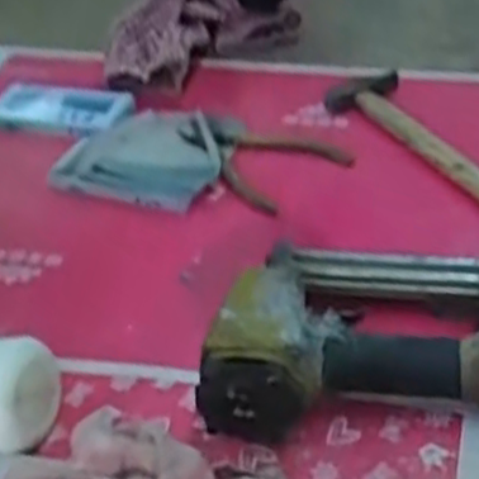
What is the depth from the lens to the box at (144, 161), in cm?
75.7
